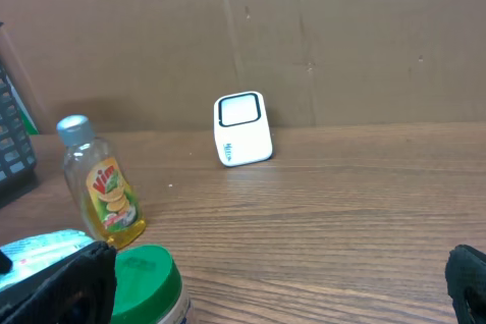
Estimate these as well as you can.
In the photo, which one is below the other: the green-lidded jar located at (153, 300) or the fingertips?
the green-lidded jar located at (153, 300)

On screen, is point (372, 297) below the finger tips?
yes

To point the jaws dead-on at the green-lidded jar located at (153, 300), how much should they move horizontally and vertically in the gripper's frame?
9.4 cm left, then 12.3 cm down

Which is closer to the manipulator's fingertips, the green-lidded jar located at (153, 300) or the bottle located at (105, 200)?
green-lidded jar

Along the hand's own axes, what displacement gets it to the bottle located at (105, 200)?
21.7 cm left, then 15.3 cm down, then 24.6 cm forward

